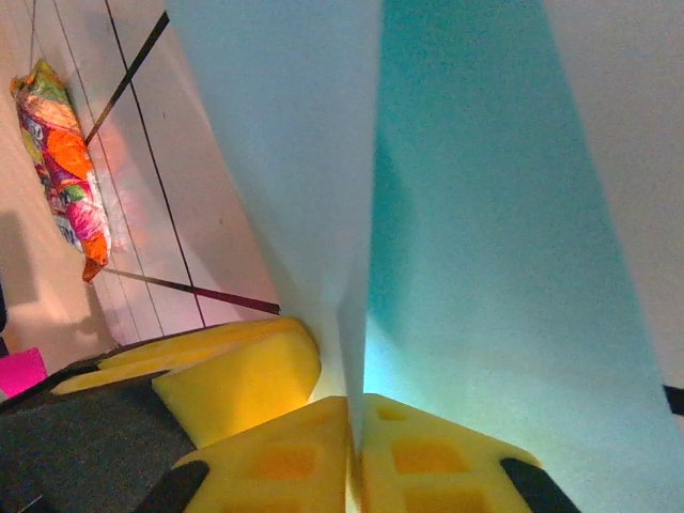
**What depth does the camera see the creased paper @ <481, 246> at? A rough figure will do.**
3 inches.

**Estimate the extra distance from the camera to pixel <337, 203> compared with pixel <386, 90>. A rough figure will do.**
1 inch.

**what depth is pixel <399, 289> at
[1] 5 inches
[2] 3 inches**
2

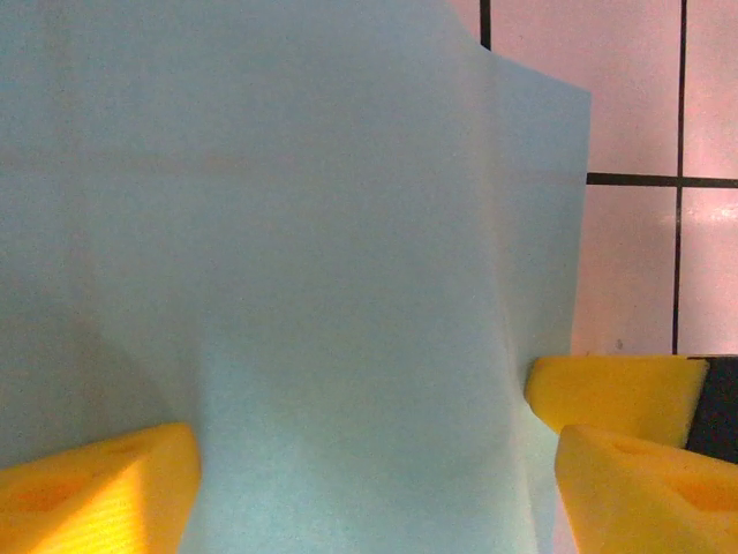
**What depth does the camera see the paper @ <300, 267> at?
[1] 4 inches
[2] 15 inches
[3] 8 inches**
1

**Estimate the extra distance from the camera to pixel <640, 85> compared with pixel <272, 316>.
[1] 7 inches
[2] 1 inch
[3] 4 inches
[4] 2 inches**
4

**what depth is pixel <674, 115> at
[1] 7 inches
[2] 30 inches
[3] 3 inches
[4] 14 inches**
1

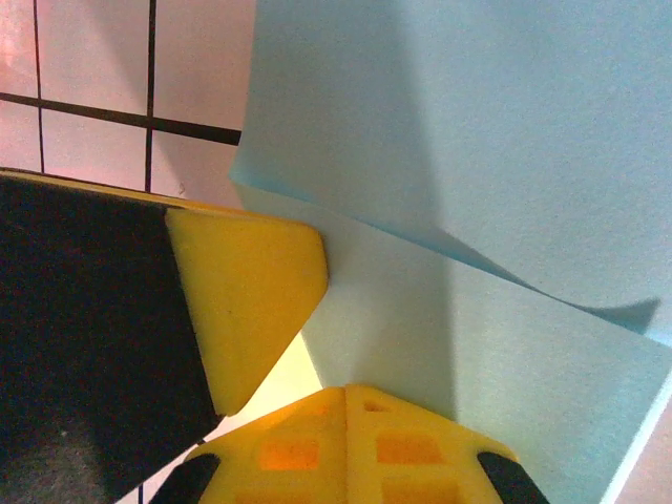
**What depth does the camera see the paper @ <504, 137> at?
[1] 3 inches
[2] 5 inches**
1

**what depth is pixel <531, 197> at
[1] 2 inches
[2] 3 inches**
2

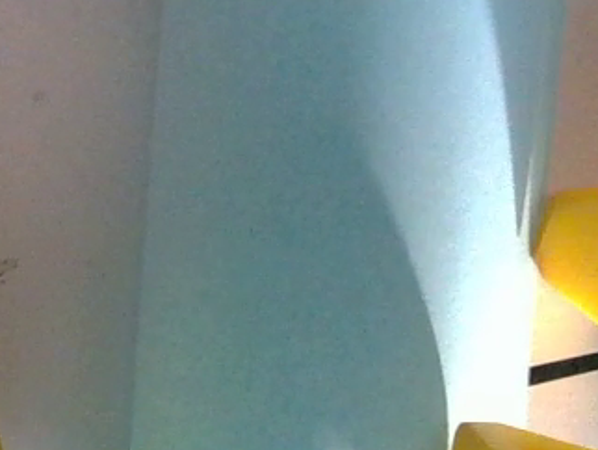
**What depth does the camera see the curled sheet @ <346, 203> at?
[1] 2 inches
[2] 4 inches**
2

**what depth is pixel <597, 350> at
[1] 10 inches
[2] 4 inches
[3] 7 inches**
3

